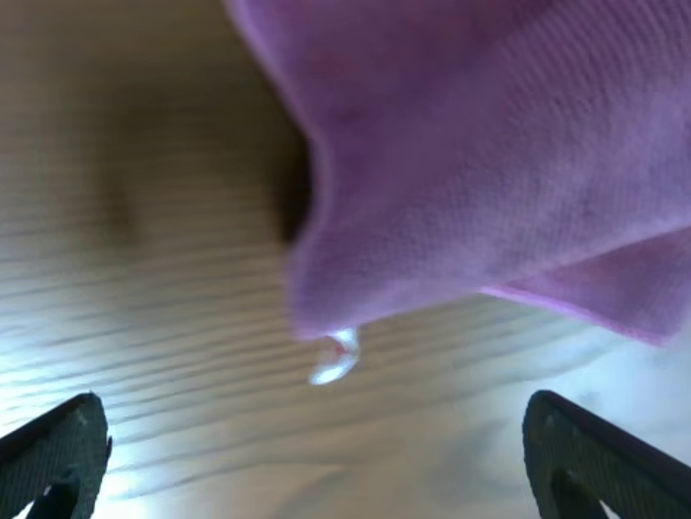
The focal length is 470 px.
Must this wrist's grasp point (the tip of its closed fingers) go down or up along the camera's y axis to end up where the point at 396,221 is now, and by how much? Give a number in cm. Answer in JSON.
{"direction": "up", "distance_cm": 4.3}

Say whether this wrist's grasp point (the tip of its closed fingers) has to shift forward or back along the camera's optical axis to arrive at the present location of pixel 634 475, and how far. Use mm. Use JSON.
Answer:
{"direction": "back", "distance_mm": 27}

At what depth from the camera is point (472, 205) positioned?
0.341 ft

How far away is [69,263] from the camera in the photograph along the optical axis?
128mm

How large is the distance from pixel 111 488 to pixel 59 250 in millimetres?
78

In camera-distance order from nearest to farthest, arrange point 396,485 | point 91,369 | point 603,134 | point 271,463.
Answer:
1. point 603,134
2. point 91,369
3. point 271,463
4. point 396,485

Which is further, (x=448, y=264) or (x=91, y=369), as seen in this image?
(x=91, y=369)

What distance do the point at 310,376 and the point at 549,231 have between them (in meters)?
0.096

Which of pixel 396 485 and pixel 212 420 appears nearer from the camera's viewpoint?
pixel 212 420

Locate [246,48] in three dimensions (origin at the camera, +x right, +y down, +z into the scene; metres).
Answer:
(-0.030, -0.064, 0.139)

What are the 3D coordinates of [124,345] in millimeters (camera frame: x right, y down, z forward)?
(-68, 26, 138)

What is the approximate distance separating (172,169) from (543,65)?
3.97 inches

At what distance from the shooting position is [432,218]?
0.104m

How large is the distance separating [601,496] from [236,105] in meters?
0.129

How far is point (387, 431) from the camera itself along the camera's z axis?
18.7cm

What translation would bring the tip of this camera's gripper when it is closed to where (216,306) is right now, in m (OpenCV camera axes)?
(-0.034, -0.019, 0.054)

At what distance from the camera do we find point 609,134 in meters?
0.104

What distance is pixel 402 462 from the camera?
193 millimetres

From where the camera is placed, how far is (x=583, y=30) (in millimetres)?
103

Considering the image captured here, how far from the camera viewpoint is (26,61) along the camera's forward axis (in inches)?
4.53

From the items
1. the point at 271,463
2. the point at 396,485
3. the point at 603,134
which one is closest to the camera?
the point at 603,134

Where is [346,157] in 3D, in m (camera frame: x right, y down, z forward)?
(0.000, -0.032, 0.148)

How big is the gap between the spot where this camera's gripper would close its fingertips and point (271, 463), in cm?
8.5

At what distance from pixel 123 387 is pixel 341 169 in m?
0.096

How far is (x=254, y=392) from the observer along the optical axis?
0.159 m

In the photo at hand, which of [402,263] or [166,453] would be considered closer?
[402,263]

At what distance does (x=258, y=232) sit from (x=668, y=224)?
11.2 cm
